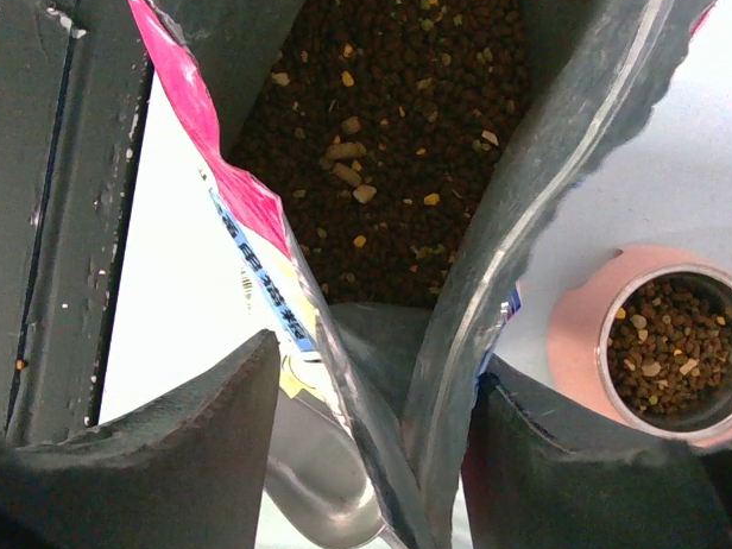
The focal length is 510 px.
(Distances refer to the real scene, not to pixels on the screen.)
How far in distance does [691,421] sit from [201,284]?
15.46 inches

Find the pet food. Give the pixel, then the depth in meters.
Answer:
(389, 134), 0.330 meters

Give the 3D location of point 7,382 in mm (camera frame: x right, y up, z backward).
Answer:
(-278, -84, -391)

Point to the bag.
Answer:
(252, 218)

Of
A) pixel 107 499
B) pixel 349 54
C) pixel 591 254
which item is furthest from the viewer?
pixel 591 254

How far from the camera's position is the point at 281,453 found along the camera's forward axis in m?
0.40

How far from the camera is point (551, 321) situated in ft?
1.38

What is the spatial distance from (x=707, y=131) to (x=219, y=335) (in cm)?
44.3

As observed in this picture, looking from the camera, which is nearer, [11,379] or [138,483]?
[138,483]

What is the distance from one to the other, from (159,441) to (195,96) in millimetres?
70

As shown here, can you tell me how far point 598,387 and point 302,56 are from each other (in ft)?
1.02

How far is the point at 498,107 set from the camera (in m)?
0.32

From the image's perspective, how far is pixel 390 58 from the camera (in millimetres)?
311

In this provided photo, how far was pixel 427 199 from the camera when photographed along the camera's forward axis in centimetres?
33.4

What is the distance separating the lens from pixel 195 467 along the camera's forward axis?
0.08 meters

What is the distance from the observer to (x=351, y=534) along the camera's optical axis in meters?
0.38

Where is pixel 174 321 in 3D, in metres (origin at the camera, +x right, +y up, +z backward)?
(-0.152, -0.037, -0.404)

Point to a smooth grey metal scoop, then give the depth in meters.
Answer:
(317, 491), 0.405 meters

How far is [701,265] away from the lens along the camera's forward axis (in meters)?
0.38

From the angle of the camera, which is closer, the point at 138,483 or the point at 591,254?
the point at 138,483
